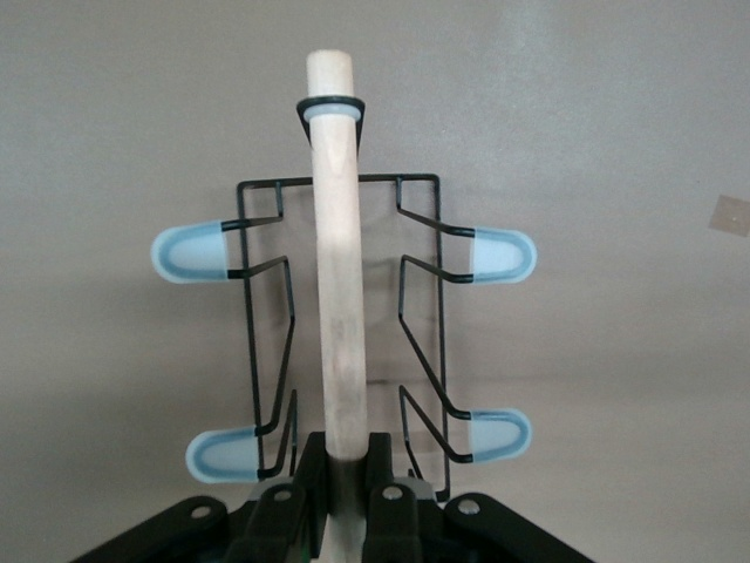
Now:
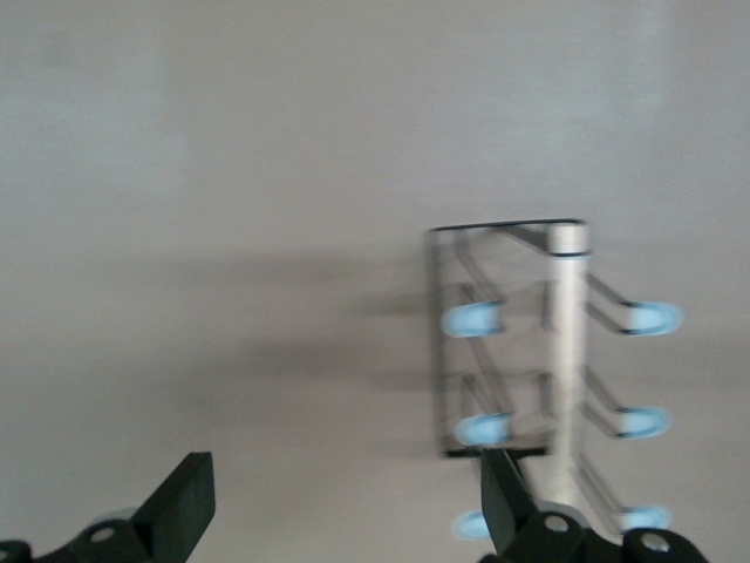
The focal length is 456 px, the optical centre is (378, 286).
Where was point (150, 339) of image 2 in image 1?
out of view
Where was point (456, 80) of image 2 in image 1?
out of view
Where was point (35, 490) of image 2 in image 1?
out of view
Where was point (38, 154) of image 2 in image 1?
out of view
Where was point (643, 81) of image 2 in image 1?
out of view
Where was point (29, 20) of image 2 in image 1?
out of view
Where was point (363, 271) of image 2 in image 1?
hidden
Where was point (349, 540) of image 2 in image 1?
out of view
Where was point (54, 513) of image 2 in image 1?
out of view
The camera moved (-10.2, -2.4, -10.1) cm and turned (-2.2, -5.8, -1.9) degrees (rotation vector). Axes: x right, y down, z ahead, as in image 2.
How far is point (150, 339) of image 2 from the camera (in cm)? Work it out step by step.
In image 1: out of view, so can't triangulate
Estimated depth ≈ 45.8 cm
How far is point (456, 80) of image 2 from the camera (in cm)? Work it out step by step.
In image 1: out of view, so can't triangulate
Estimated depth ≈ 38.1 cm
